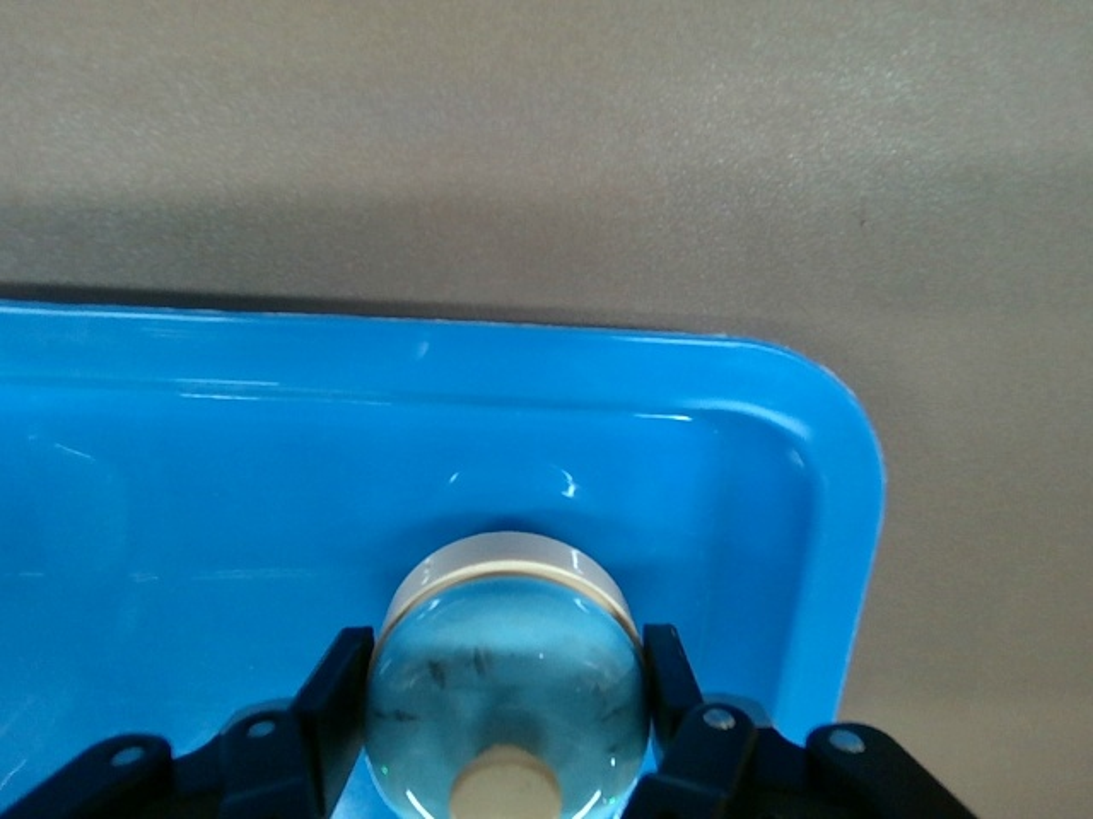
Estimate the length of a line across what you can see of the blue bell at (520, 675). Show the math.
Actual size ≈ 5.4 cm
Edges: (369, 675), (642, 675)
Size in the image = 642 − 369 = 273 px
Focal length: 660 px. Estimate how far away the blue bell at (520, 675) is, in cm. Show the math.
Depth = focal length × actual size / size in the image = 660 × 5.4 / 273 = 13.1 cm
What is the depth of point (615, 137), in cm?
14.1
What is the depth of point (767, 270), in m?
0.150
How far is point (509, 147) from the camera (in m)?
0.141
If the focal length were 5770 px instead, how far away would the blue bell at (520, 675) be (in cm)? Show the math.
Depth = focal length × actual size / size in the image = 5770 × 5.4 / 273 = 114.1 cm
